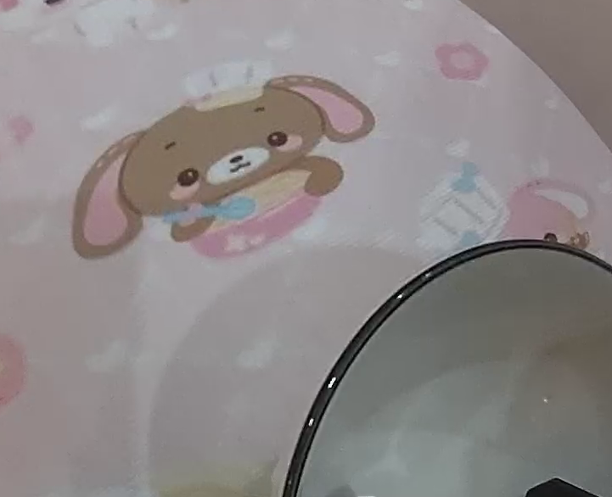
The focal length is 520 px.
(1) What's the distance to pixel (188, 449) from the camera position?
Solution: approximately 122 mm
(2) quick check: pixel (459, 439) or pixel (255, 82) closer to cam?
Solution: pixel (459, 439)
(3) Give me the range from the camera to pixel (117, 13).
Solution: approximately 159 mm
